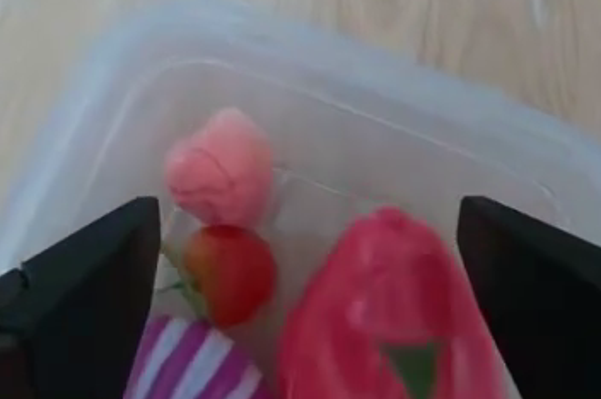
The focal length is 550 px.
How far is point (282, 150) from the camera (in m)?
0.16
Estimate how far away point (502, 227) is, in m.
0.09
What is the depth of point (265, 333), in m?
0.15
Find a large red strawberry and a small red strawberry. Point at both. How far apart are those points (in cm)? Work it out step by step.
Large red strawberry: pixel (386, 328), depth: about 12.0 cm
Small red strawberry: pixel (231, 270), depth: about 13.3 cm
Gap in the image plane: about 3.6 cm
Depth gap = 13.3 - 12.0 = 1.3 cm
Straight-line distance = sqrt(gap in the image plane^2 + depth gap^2) = sqrt(3.6^2 + 1.3^2) = 3.8 cm
